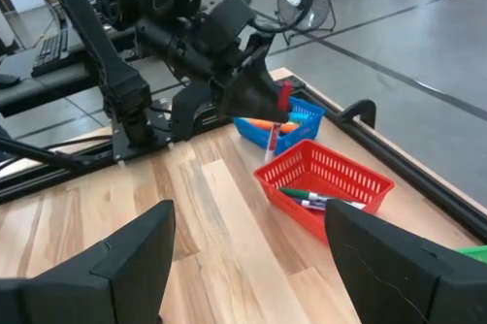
<question>How far are the pincers' tips from the basket at (311, 169)?
[1] 42cm [2] 64cm</question>
<answer>[1]</answer>
